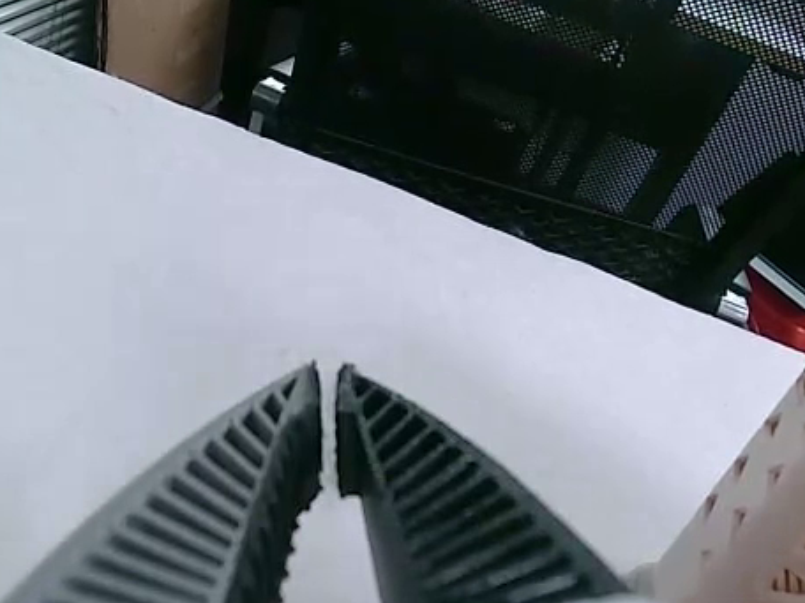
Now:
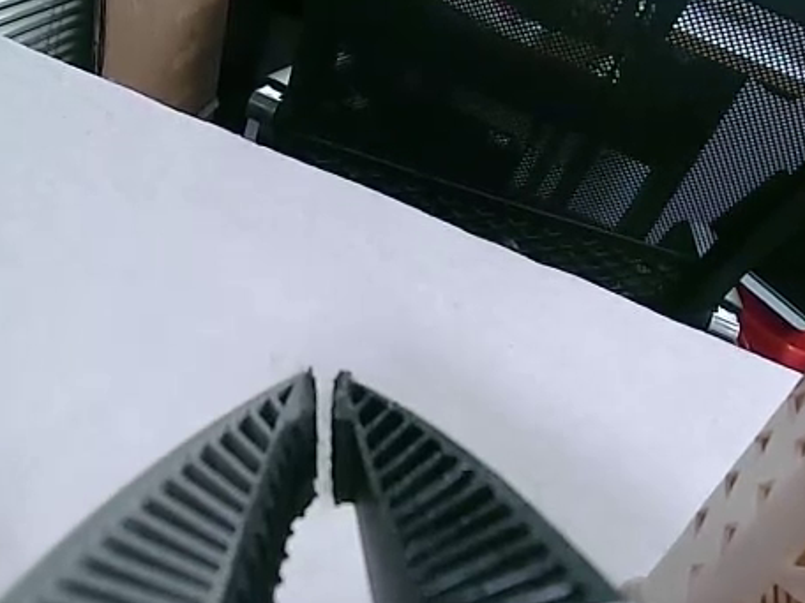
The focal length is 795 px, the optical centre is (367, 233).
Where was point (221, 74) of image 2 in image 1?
[224, 68]
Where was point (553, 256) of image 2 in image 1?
[560, 243]
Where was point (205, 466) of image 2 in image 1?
[209, 461]
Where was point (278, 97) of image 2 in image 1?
[281, 89]
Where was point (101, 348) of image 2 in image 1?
[107, 343]
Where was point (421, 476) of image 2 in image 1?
[424, 469]
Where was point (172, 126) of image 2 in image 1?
[175, 119]
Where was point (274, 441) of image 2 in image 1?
[277, 436]
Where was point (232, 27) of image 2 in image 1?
[234, 19]
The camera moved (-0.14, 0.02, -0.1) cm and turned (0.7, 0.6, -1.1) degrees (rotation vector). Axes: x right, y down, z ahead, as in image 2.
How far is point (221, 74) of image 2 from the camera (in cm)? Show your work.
Same point in image 1: (224, 68)
Lens distortion: small
Corrected for the turn = (224, 68) rotated by (-0.7, -0.6, 1.1) degrees = (219, 75)
Parallax in x = 219 − 221 = -2 px, too small to triangulate
Depth ≈ 137.9 cm
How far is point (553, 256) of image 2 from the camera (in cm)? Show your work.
Same point in image 1: (560, 243)
Lens distortion: small
Corrected for the turn = (560, 243) rotated by (-0.7, -0.6, 1.1) degrees = (551, 256)
Parallax in x = 551 − 553 = -2 px, too small to triangulate
Depth ≈ 69.4 cm
